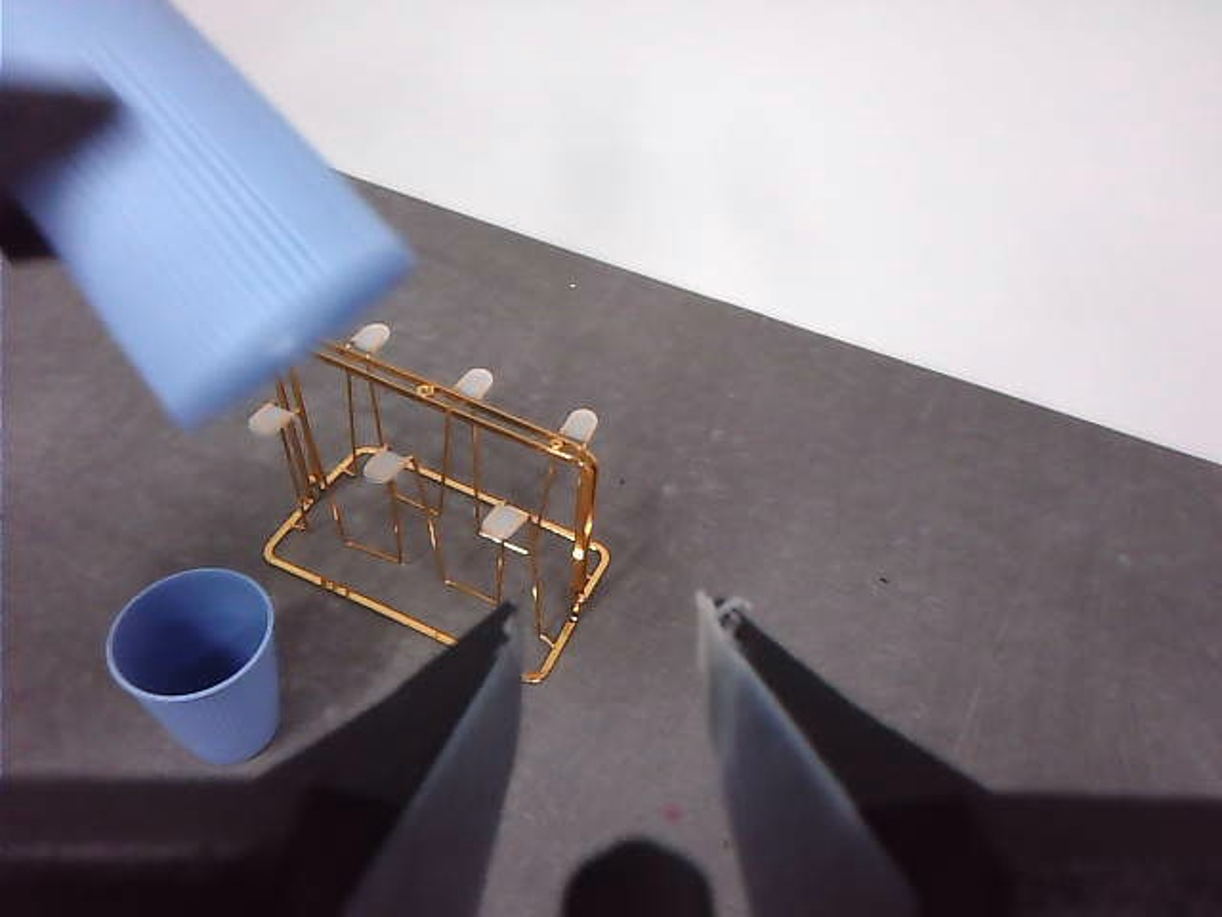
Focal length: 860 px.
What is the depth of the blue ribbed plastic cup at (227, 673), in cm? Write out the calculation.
Actual span ≈ 11.3 cm
Edges: (145, 590), (277, 723)
Span in pixels = √((277 − 145)² + (723 − 590)²) = 187 px
Distance from the camera = focal length × actual span ÷ span in pixels = 860 × 11.3 ÷ 187 = 52.0 cm
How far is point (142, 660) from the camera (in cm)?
48.4
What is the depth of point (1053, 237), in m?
0.749
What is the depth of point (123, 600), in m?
0.591
